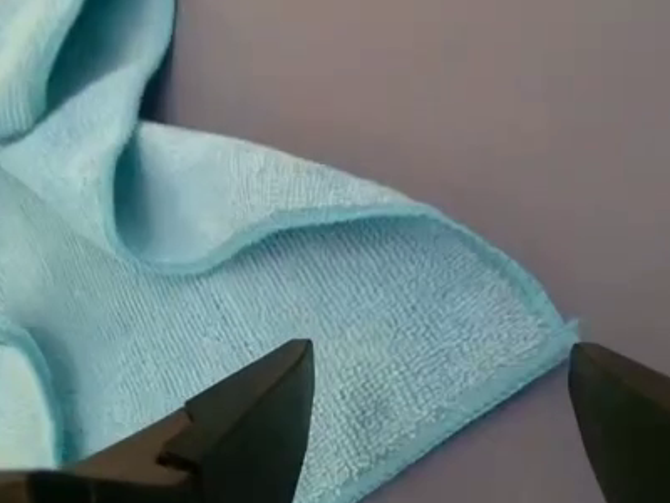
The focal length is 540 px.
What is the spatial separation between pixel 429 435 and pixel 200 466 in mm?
91

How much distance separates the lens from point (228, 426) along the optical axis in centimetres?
6.8

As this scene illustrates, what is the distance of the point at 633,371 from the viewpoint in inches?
3.31

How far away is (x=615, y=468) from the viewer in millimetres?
82

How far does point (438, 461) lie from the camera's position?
14.1 cm

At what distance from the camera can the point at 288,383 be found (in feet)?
0.281

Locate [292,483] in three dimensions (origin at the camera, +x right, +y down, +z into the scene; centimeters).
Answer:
(-0.7, 3.9, 9.1)

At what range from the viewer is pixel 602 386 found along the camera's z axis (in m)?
0.086

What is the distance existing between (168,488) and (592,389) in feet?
0.237

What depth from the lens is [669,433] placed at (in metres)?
0.069

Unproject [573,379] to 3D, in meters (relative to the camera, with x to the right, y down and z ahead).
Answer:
(0.046, 0.025, 0.100)

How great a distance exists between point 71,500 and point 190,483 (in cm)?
1.9

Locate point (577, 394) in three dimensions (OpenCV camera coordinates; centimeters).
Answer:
(4.6, 2.7, 9.9)

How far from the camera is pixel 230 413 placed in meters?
0.072

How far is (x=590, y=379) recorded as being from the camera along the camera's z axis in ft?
0.300
